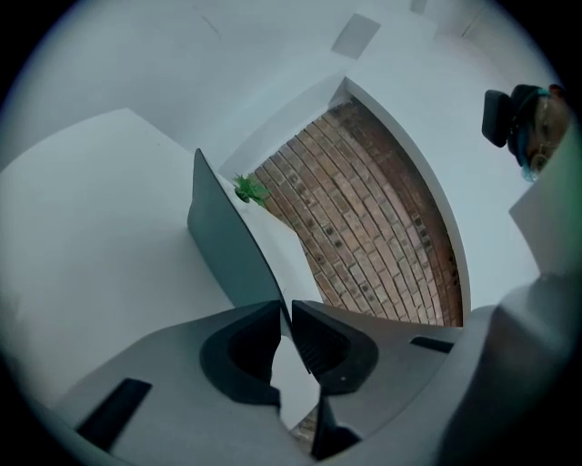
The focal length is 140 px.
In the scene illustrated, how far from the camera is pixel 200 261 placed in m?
0.190

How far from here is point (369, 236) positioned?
616 mm

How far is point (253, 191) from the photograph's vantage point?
0.329m

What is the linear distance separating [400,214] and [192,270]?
0.800 meters

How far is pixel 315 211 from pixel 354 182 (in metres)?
0.238

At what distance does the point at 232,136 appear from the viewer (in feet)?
1.657

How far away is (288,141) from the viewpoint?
648 millimetres

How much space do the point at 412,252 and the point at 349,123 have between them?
738 mm

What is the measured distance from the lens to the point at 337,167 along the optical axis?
0.610 metres

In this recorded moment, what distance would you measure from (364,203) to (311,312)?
0.650 m

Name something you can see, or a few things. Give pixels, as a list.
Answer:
- dark cover (228, 254)

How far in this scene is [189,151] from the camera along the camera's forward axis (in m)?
0.471

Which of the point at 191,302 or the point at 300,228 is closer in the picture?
the point at 191,302

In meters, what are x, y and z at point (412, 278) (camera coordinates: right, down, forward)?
(0.667, 0.259, 0.580)

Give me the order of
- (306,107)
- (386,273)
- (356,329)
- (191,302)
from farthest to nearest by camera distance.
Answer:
1. (386,273)
2. (306,107)
3. (191,302)
4. (356,329)

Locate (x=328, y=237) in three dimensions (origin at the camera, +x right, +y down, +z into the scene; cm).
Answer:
(19.2, 2.7, 66.7)

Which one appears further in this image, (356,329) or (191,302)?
(191,302)

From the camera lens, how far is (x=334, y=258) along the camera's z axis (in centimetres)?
67.3
